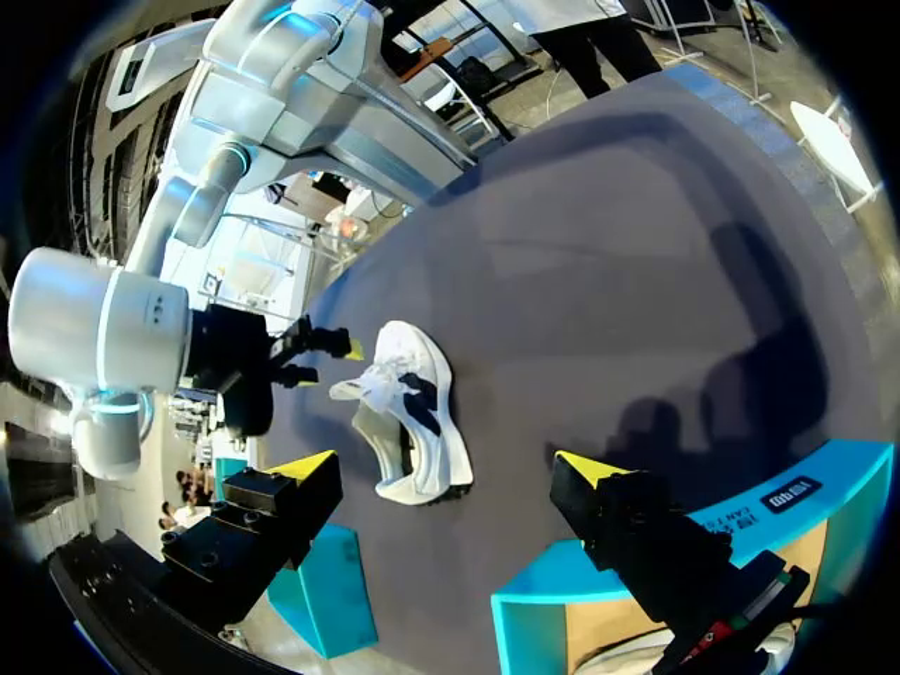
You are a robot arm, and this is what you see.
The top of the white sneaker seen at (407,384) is 138 millimetres above the work surface.
